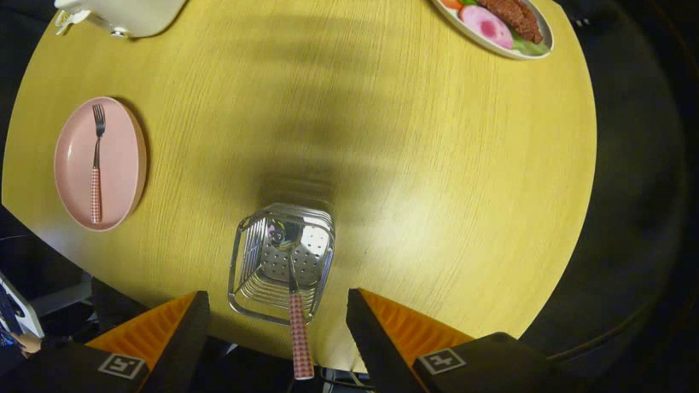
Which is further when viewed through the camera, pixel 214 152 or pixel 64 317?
pixel 64 317

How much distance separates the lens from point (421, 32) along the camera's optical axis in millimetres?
279

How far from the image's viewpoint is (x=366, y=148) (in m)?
0.290

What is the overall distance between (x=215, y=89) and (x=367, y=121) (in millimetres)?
183

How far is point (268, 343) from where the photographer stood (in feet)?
1.031

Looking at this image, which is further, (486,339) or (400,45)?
(400,45)

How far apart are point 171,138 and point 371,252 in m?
0.283

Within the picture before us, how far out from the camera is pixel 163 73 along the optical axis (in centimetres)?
27.4

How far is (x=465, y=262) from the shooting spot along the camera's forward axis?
0.302m

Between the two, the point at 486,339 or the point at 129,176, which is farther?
the point at 129,176

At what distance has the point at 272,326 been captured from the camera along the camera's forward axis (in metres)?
0.310

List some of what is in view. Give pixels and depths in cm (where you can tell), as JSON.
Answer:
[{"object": "spoon", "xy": [294, 315]}, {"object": "pink plate", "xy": [120, 166], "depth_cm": 27.6}, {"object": "round yellow wooden table", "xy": [410, 153], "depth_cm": 29.2}, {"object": "wire cutlery holder", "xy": [258, 281]}]

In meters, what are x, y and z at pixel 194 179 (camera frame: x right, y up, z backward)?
(-0.179, 0.023, -0.288)

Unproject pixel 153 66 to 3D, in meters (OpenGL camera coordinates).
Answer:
(-0.255, 0.208, -0.272)

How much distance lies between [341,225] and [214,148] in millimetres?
174

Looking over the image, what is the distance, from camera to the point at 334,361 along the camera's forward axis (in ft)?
1.012

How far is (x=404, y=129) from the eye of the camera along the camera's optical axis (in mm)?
290

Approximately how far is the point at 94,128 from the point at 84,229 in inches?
7.64
